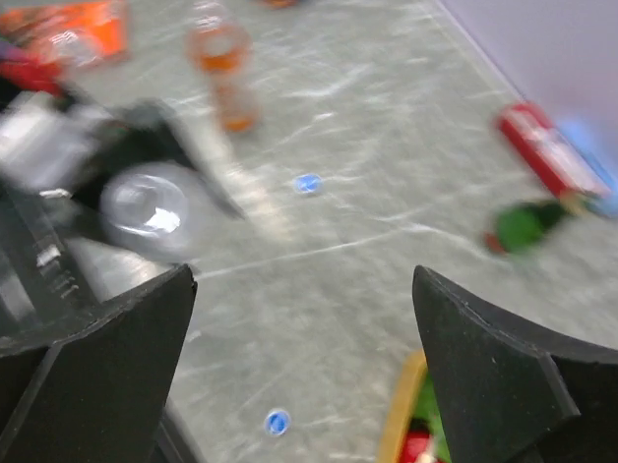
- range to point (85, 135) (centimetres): 25.1
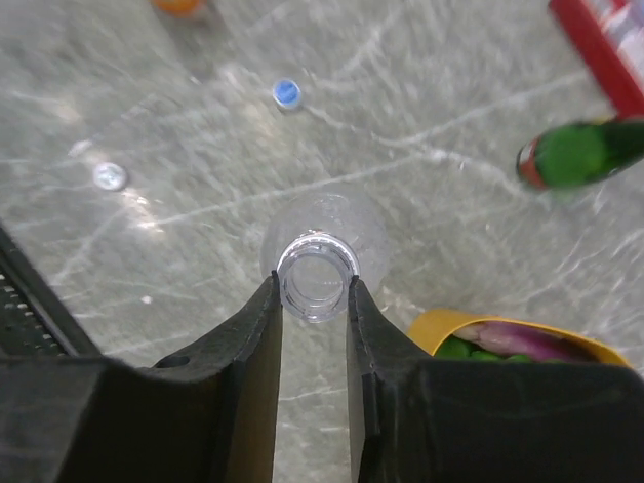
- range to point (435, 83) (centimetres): 45.6
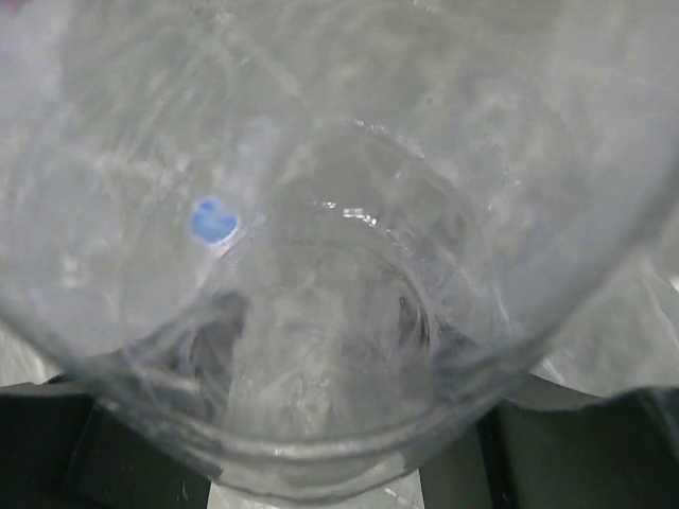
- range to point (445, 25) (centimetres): 28.6
